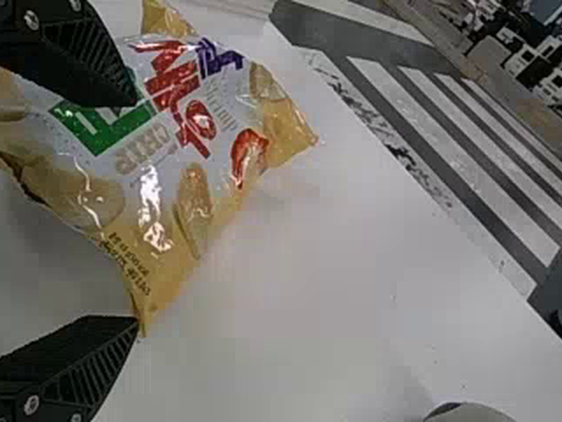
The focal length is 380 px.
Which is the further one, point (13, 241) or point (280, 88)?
point (280, 88)

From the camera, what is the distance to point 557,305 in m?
2.288

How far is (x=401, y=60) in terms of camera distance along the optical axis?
421.9 cm

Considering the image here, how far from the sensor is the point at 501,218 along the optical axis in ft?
8.847

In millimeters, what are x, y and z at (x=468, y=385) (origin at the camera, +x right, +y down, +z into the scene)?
(159, 149, 324)

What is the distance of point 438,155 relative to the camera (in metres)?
2.871

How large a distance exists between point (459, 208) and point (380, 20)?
3619 mm

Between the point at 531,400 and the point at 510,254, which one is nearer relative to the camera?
the point at 531,400

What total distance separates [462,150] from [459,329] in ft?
10.670

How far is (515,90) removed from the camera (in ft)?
21.029

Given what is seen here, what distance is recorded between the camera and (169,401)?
20.3 cm

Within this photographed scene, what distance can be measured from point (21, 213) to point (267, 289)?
16.7 centimetres

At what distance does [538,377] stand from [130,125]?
43.8 cm

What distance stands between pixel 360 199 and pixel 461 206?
233.1 cm

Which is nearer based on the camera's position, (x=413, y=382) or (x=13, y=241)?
(x=13, y=241)

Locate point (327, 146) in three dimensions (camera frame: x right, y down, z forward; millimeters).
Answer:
(57, -79, 469)

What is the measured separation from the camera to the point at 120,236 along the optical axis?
0.197 metres

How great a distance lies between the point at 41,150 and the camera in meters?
0.182

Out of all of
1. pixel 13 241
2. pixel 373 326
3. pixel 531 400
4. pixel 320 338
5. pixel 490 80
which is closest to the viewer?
pixel 13 241

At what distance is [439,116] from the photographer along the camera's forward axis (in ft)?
11.710

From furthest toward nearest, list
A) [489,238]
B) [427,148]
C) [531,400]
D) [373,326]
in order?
[427,148]
[489,238]
[531,400]
[373,326]

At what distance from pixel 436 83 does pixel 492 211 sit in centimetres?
221.4

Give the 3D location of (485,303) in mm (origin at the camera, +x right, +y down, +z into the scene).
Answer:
(225, 102, 421)
